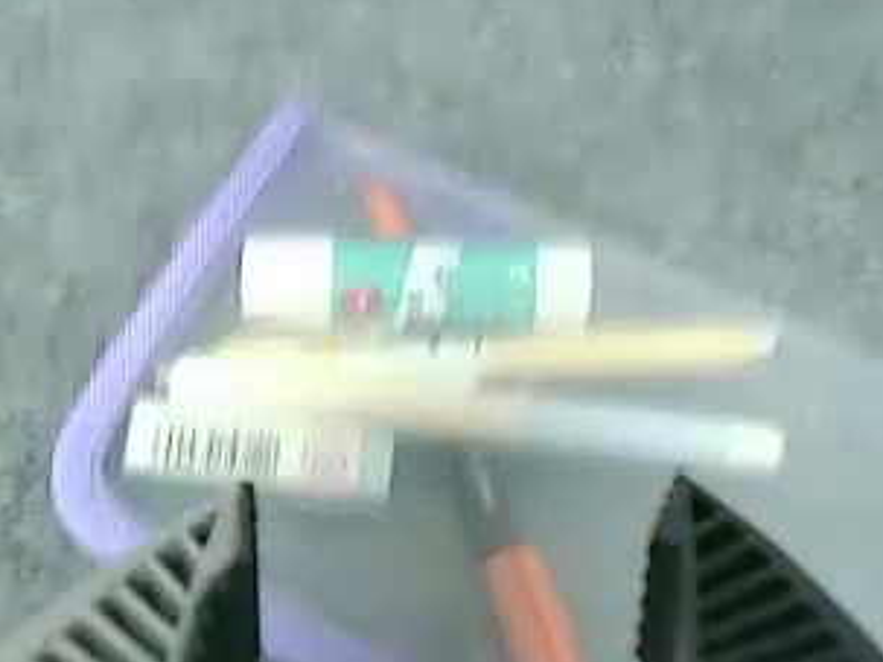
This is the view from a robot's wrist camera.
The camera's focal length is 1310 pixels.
What's the minimum gripper opening that fits around the green glue stick seen at (301, 281), in millimeters? Format: JSON
Answer: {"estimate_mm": 20}
I'm curious how long the green glue stick seen at (301, 281) is. Answer in millimeters. Format: JSON
Answer: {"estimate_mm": 82}
How far is the green glue stick seen at (301, 281) from me, looking through this camera, in millimeters? Format: JSON
Answer: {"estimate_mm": 308}
